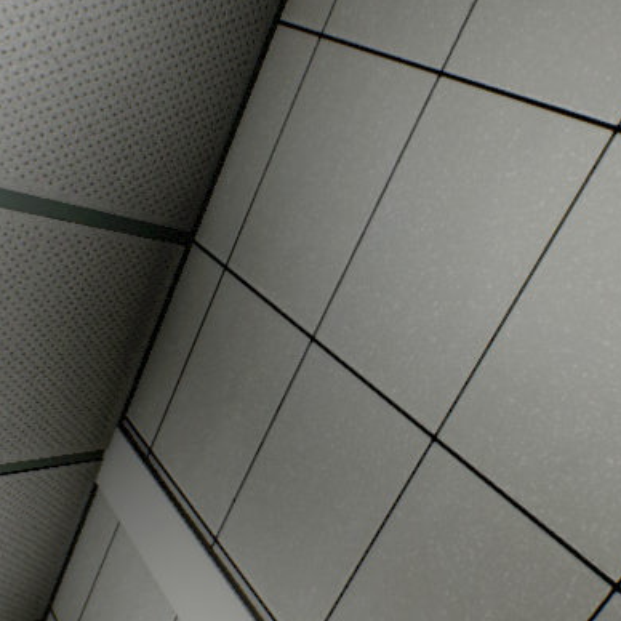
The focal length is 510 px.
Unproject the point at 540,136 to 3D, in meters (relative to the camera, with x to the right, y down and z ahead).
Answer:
(0.53, -0.40, 1.15)

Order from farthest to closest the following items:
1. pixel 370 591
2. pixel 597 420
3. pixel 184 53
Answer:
pixel 184 53, pixel 370 591, pixel 597 420

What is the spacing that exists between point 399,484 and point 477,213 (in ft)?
2.38

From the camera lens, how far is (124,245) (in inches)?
71.3

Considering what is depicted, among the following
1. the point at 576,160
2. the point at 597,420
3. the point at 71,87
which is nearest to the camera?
the point at 597,420

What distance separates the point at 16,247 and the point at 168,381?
0.71m

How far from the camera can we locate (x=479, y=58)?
127 cm

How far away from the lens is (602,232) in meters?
1.04

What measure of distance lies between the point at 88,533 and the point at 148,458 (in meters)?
0.59

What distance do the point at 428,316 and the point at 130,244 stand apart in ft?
3.53

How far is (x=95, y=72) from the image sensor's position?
1.50 metres

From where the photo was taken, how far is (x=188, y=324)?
198 centimetres

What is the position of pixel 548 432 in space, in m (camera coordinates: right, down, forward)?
(0.53, 0.27, 1.08)

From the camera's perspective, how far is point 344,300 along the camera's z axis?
1.49 m

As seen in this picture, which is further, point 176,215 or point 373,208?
point 176,215

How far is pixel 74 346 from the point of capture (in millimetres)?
1886

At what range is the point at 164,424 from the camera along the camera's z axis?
6.68 feet

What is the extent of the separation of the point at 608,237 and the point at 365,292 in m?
0.63

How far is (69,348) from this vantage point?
1877mm

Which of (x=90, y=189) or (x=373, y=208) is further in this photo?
(x=90, y=189)

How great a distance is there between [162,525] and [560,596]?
142 cm

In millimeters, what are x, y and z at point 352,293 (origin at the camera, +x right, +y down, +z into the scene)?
(129, -46, 1474)

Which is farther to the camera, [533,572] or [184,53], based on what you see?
[184,53]
